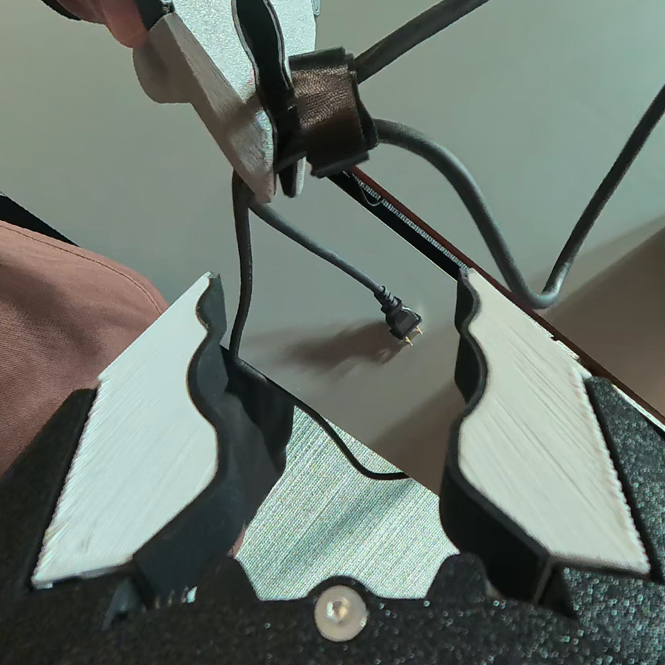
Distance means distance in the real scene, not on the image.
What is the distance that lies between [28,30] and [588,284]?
0.47 m

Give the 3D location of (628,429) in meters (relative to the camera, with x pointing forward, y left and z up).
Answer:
(0.080, -0.053, -0.017)

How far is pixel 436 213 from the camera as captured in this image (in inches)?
14.27

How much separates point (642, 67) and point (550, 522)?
42.6 cm

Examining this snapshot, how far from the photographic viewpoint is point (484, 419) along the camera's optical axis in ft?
0.27

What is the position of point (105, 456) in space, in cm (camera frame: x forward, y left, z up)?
(7.7, 3.7, -2.0)

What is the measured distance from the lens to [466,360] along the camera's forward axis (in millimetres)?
105

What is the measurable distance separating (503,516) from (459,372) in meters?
0.05

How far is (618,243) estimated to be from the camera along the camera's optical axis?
1.225ft

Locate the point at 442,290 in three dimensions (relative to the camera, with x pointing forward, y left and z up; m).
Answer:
(0.374, -0.092, 0.035)

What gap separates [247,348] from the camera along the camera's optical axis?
37.5 cm

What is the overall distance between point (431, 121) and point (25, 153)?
30.6 centimetres

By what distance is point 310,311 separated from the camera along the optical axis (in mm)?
372

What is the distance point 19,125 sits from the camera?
33.7 cm

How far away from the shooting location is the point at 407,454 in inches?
15.70

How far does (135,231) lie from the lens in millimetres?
354
